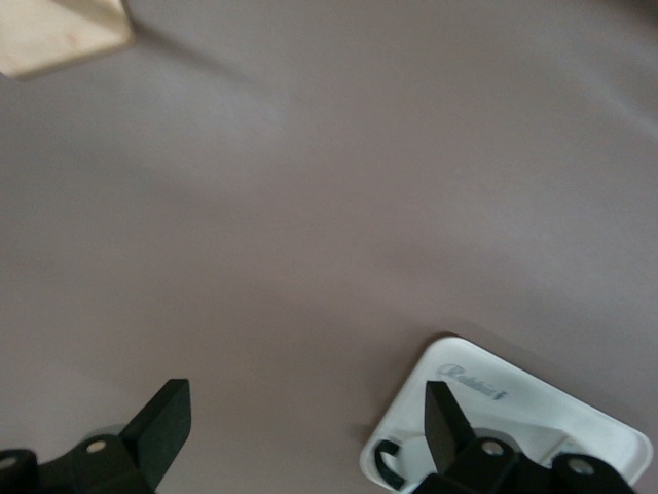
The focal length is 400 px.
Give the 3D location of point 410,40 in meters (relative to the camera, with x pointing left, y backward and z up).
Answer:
(-0.085, -0.427, 0.227)

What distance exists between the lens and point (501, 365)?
1.578 ft

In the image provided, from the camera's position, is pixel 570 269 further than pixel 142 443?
Yes

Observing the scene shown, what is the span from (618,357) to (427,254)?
26.4 cm

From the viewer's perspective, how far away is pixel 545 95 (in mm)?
430

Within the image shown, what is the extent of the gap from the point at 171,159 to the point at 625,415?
630 millimetres

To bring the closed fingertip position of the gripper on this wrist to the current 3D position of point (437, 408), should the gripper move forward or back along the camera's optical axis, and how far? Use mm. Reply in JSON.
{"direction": "back", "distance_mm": 34}

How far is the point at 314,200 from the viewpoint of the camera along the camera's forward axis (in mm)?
462

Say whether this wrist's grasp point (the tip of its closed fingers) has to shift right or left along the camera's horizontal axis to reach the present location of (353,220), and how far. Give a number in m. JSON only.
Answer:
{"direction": "right", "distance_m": 0.035}

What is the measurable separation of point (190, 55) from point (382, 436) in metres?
0.507

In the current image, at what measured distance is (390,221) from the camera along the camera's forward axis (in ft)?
1.515

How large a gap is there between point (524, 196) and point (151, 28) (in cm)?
45.8

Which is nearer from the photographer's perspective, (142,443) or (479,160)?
(142,443)

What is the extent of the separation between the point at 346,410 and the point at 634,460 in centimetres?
36.1

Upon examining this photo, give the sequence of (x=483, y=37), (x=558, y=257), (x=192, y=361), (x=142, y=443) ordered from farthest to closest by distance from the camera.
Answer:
(x=192, y=361)
(x=558, y=257)
(x=483, y=37)
(x=142, y=443)

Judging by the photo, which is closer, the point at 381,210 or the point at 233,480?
the point at 381,210

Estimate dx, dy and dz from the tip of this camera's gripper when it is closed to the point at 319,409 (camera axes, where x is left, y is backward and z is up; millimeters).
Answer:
(6, -342, -138)

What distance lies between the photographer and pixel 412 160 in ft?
1.472

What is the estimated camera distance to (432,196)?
0.454 metres

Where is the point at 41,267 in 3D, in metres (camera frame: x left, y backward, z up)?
(0.363, -0.493, -0.019)

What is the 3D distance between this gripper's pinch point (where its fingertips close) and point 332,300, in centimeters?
31.7

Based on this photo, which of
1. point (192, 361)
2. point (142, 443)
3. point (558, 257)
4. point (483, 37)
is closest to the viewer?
point (142, 443)

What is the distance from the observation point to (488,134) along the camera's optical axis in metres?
0.439

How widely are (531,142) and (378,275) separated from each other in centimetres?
22.5

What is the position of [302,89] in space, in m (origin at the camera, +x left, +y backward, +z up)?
(0.033, -0.442, 0.180)

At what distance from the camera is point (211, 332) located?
0.496 metres

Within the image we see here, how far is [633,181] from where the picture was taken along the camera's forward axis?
440mm
